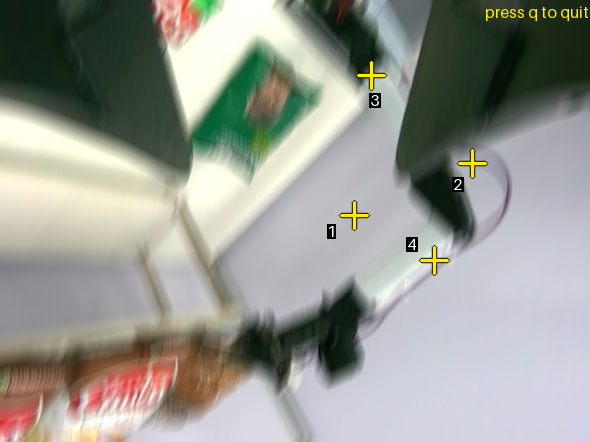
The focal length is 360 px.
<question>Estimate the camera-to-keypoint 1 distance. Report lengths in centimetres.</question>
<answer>97.6 cm, roughly.</answer>
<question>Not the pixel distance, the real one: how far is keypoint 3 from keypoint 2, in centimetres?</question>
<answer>Straight line: 37.2 cm.</answer>
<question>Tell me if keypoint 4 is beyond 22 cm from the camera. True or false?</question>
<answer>true</answer>
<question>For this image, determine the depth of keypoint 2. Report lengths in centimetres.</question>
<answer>83.6 cm or so.</answer>
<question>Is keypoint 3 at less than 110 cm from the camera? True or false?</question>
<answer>true</answer>
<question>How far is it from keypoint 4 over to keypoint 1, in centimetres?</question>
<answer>About 42.9 cm apart.</answer>
